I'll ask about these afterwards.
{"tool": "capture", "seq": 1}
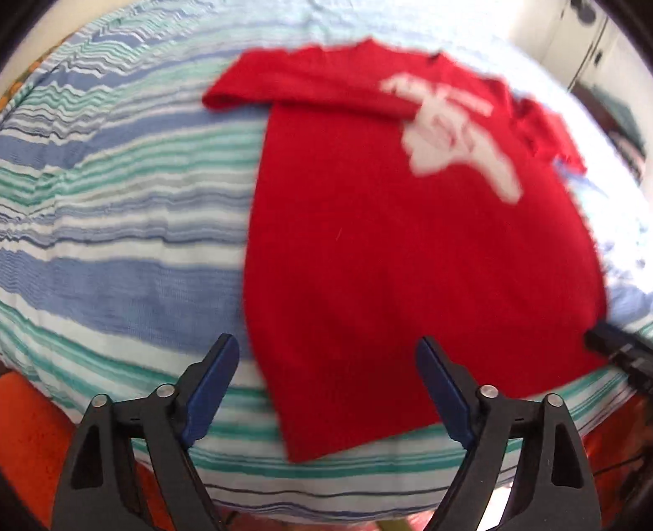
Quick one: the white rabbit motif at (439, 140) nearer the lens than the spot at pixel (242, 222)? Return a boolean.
false
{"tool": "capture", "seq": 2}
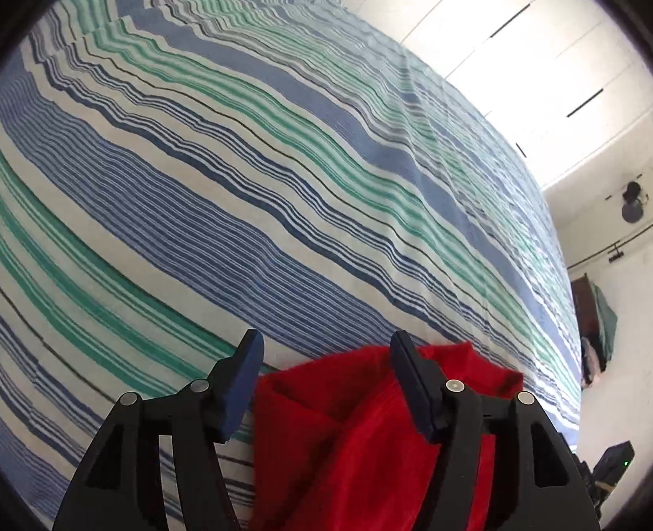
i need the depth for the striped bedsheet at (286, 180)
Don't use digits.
six inches
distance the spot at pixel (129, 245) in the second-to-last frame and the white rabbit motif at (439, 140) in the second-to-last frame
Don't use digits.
eleven inches
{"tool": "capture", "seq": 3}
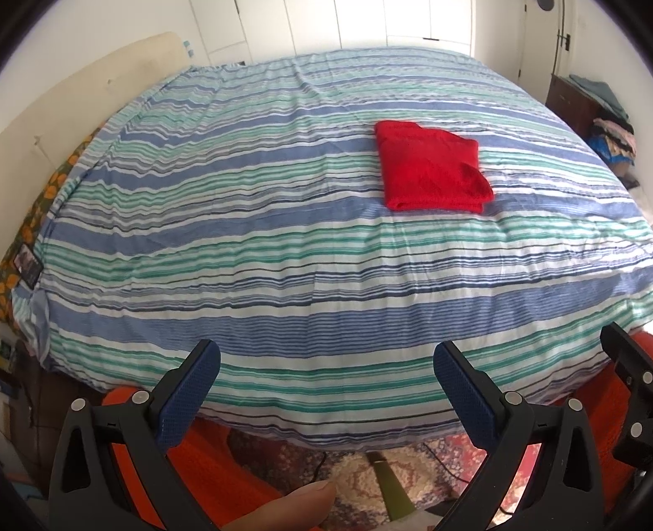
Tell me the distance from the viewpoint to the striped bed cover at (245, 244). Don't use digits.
sixteen inches
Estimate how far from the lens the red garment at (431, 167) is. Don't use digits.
fifteen inches
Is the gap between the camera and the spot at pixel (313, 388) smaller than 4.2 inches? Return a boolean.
false
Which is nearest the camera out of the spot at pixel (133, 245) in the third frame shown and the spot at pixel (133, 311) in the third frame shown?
the spot at pixel (133, 311) in the third frame shown
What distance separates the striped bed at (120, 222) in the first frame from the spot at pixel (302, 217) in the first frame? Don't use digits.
six inches
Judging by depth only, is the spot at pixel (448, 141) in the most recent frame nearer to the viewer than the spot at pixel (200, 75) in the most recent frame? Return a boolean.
true
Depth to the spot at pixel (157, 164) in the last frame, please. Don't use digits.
twenty-three inches
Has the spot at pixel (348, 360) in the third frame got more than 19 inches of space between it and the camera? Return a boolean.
false
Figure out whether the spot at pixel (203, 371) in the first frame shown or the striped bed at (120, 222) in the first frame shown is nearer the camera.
the spot at pixel (203, 371) in the first frame shown
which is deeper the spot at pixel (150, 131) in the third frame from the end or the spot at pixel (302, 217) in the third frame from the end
the spot at pixel (150, 131) in the third frame from the end
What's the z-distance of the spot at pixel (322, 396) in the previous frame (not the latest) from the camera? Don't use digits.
five inches
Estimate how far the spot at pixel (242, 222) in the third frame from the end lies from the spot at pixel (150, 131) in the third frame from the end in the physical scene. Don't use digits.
seven inches
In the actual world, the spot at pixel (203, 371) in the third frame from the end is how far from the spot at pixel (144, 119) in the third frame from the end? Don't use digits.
twelve inches
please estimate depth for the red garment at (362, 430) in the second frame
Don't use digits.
four inches
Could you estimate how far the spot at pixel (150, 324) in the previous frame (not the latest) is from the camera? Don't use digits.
four inches
